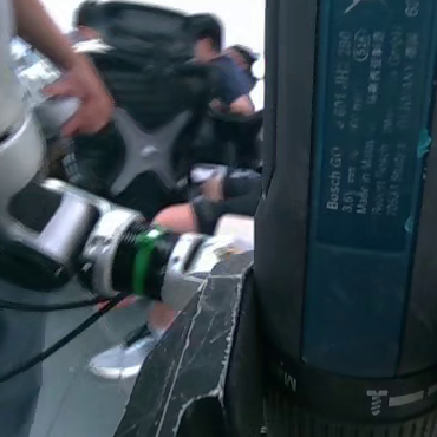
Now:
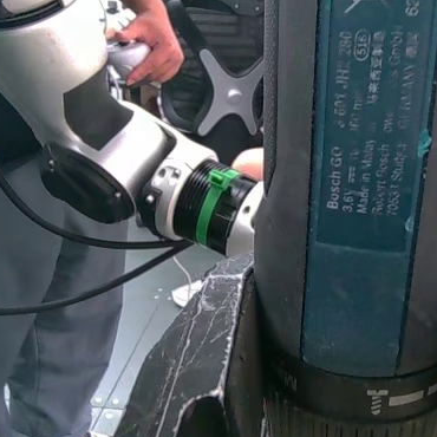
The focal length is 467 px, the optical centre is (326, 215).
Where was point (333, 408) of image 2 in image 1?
on the gripper
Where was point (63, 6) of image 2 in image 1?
[10, 135]
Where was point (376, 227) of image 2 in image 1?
moved
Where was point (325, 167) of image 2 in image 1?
moved
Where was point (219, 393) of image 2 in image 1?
on the gripper
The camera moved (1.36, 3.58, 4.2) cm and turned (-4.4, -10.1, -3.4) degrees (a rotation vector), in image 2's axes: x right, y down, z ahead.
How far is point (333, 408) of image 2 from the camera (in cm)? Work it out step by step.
In image 1: it moves with the camera, so can't triangulate
Depth by eye ≈ 7.6 cm
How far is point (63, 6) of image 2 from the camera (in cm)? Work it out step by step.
In image 1: (10, 135)
Lens distortion: too large to triangulate
Depth by eye ≈ 24.9 cm
